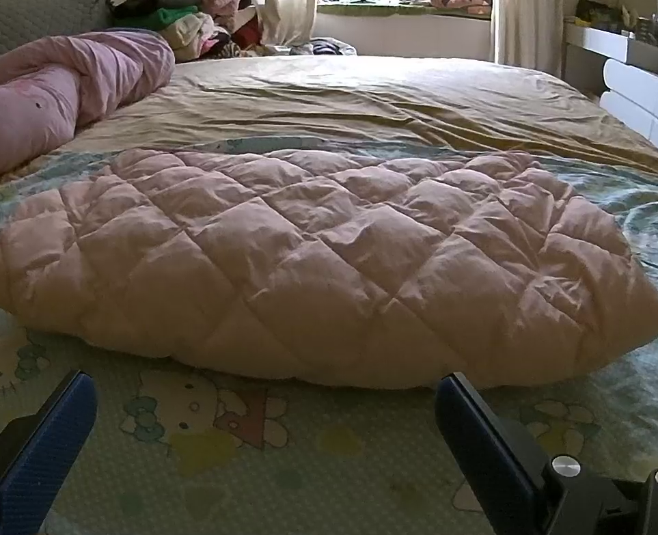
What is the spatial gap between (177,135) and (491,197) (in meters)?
0.712

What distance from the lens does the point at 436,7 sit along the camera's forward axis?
2443 mm

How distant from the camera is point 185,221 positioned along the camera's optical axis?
0.312 meters

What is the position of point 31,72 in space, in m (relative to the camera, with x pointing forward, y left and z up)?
(0.813, 0.771, 0.526)

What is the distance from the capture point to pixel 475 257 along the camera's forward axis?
273mm

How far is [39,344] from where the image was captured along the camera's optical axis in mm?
319

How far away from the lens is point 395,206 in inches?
13.35

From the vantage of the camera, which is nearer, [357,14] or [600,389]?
[600,389]

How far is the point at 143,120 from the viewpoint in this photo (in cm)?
96.9

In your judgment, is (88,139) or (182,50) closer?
(88,139)

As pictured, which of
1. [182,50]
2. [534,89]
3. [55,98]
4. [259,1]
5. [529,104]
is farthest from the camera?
[259,1]

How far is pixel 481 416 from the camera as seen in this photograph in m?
0.092

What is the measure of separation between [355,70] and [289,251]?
128.5 cm

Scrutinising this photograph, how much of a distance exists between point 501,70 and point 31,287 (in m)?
1.710

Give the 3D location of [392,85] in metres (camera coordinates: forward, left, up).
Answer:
(1.126, -0.197, 0.521)

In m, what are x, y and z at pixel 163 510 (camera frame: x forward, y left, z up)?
(0.214, 0.097, -0.153)

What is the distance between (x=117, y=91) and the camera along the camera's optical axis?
1.040 metres

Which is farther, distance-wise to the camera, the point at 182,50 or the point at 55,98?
the point at 182,50

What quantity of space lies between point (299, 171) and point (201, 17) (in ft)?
6.702

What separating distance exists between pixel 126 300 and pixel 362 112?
75.7 centimetres

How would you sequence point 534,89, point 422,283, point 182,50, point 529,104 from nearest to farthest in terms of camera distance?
1. point 422,283
2. point 529,104
3. point 534,89
4. point 182,50

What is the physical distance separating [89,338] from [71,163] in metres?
0.635

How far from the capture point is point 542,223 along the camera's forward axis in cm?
31.8
